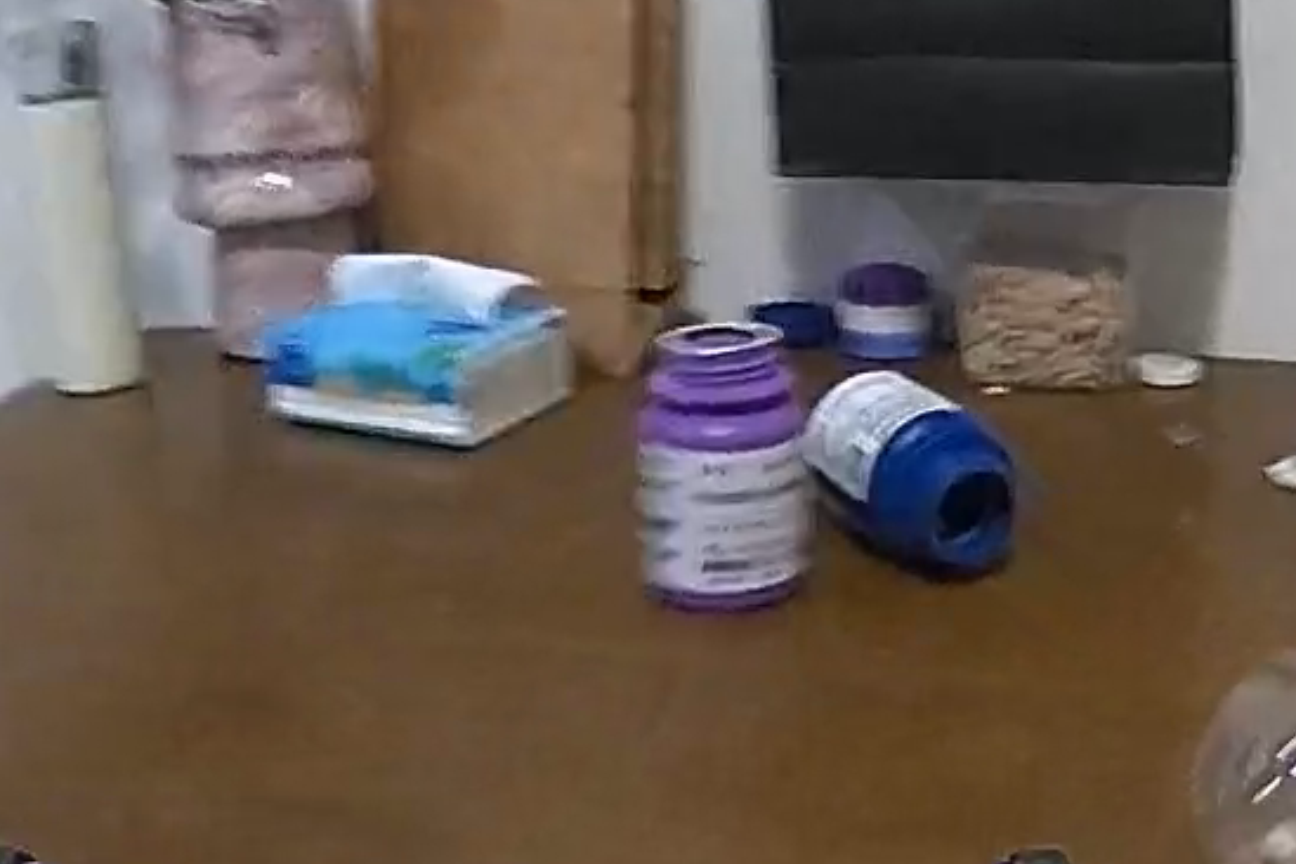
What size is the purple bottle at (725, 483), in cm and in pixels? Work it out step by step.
Actual size ≈ 10.5 cm
Edge pixels: (725, 324), (725, 610)
Apparent size = 610 − 324 = 286 px
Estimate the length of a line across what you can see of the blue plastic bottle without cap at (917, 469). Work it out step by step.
Actual size ≈ 6.5 cm
Edge pixels: (875, 548), (953, 405)
Apparent size = √((953 − 875)² + (548 − 405)²) = 163 px
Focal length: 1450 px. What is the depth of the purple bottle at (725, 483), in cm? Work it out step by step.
Distance = focal length × actual size / apparent size = 1450 × 10.5 / 286 = 53.2 cm
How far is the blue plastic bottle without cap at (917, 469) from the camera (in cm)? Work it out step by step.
Distance = focal length × actual size / apparent size = 1450 × 6.5 / 163 = 57.8 cm
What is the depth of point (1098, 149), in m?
0.673
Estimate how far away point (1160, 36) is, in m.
0.641
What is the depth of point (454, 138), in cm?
87.8
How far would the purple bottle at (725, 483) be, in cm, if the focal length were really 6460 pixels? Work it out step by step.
Distance = focal length × actual size / apparent size = 6460 × 10.5 / 286 = 237.2 cm
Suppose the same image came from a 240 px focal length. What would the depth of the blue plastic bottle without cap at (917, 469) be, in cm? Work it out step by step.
Distance = focal length × actual size / apparent size = 240 × 6.5 / 163 = 9.6 cm
